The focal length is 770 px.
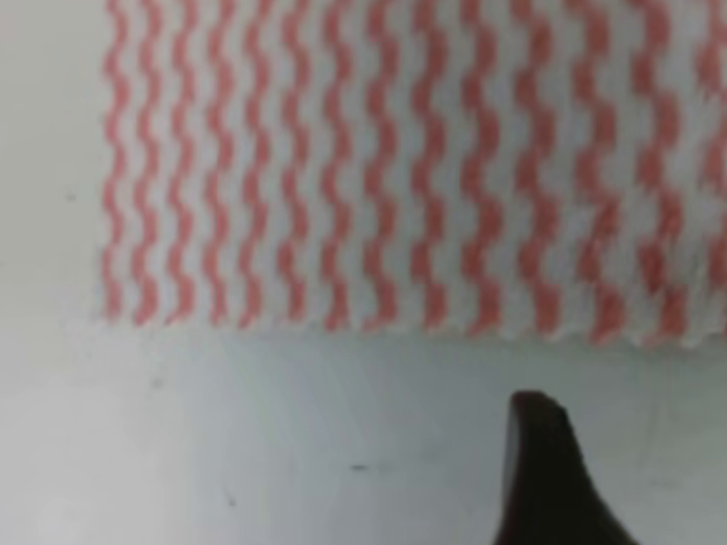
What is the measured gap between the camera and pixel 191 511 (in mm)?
255

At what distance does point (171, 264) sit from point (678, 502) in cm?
17.0

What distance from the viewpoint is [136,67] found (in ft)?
0.88

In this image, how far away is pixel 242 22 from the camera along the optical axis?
0.807 ft

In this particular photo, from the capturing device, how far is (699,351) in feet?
0.61

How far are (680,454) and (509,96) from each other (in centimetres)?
10.1

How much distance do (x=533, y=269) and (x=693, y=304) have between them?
39 mm

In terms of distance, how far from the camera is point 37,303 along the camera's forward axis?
11.51 inches

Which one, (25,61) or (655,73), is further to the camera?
(25,61)

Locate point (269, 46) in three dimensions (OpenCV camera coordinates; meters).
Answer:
(-0.029, -0.070, 0.241)

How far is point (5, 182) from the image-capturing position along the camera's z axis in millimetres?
301

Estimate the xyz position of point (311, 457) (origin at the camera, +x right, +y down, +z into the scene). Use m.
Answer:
(-0.016, 0.056, 0.233)

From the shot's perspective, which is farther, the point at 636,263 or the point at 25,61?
the point at 25,61

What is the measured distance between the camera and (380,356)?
222 mm

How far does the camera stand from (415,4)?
0.22 meters

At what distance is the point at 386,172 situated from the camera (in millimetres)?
223

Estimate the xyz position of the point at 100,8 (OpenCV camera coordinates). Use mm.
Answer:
(-93, -94, 276)

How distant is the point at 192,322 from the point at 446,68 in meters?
0.12

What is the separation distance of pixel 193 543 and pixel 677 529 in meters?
0.15

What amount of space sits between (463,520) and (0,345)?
196 millimetres
